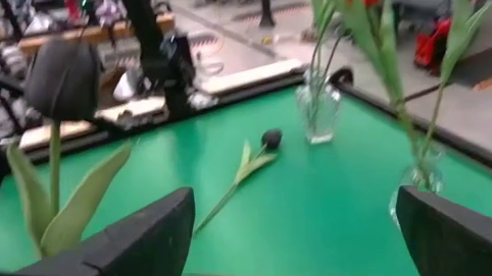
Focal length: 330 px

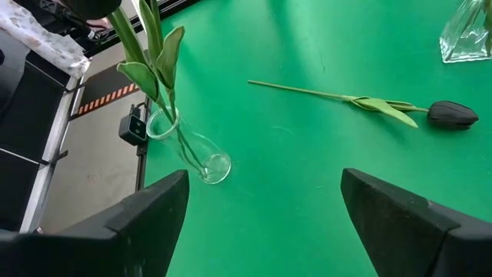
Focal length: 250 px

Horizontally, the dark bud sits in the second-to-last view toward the left.
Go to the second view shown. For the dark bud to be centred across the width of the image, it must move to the left.
